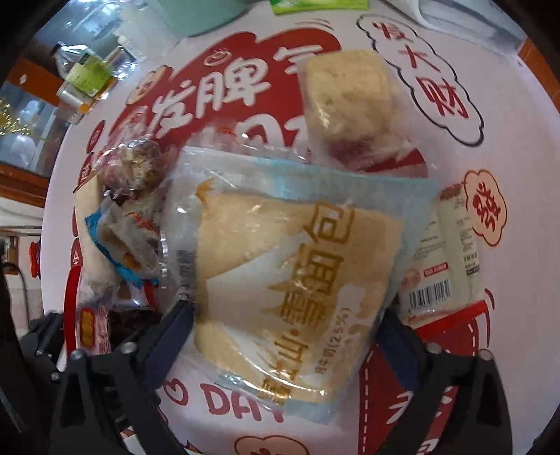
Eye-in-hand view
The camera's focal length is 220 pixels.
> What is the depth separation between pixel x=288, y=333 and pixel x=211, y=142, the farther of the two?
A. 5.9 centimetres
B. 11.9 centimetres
A. 5.9 centimetres
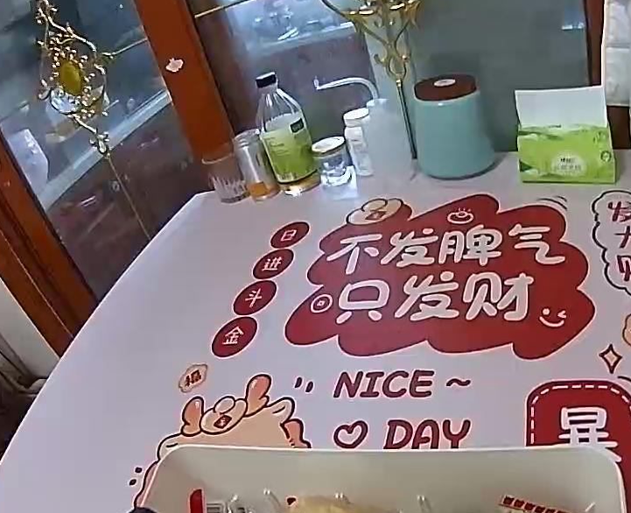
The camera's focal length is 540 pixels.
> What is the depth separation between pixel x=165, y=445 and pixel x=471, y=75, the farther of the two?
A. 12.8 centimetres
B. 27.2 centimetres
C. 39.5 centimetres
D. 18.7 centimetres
B. 27.2 centimetres
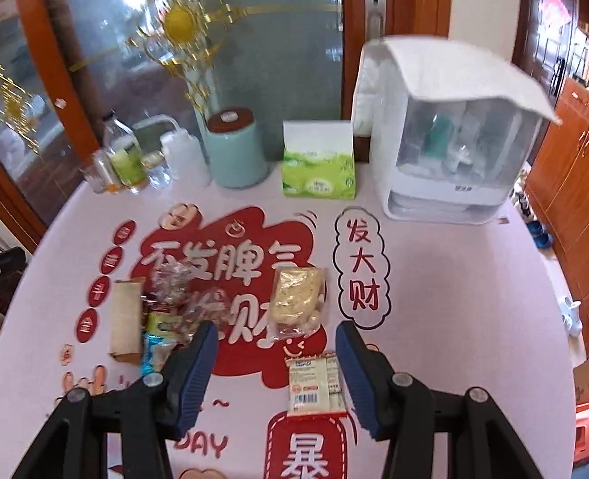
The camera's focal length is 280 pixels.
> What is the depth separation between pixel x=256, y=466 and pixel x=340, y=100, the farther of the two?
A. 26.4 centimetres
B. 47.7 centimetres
A. 26.4 centimetres
